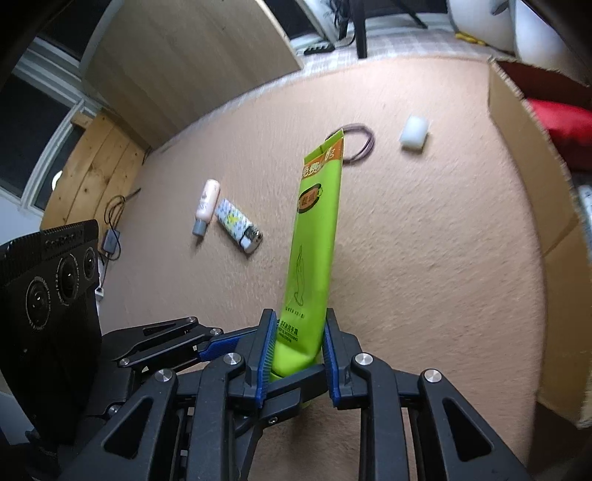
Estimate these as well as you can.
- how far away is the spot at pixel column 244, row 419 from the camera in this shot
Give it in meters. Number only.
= 0.065
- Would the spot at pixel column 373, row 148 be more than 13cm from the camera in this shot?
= Yes
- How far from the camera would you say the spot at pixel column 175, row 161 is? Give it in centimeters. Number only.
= 41.6
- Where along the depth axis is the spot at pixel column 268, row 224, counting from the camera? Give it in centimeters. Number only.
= 21.5
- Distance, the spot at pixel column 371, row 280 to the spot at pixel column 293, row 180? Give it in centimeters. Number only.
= 12.5
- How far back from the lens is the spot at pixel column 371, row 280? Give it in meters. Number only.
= 0.152
